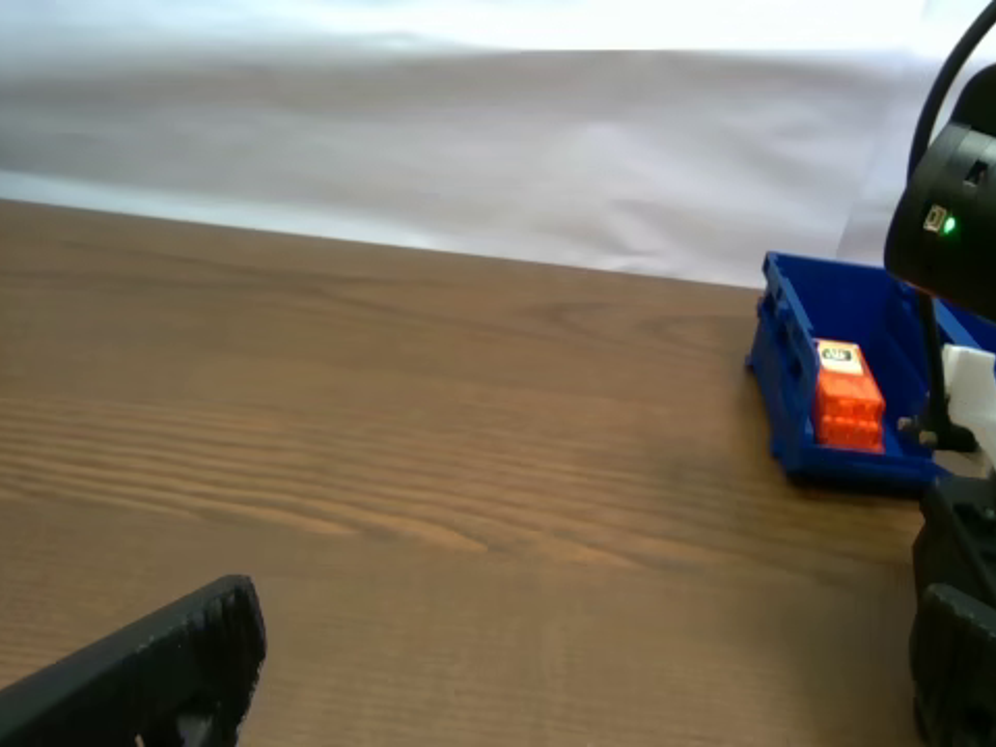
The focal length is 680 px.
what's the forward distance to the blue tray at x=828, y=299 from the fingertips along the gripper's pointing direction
Something like 0.398m.
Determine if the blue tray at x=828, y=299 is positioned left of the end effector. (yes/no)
no
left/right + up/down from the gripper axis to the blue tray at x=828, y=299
It's 0.159m to the right and 0.094m down.
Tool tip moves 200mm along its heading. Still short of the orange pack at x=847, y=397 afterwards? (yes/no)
yes
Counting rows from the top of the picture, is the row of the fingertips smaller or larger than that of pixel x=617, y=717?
The row number is smaller for the fingertips.
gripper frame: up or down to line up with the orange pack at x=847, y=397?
Go down.
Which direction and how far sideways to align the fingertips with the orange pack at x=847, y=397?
0.143m to the right, roughly.
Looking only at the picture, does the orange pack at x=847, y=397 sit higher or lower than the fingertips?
The orange pack at x=847, y=397 is higher in the picture.
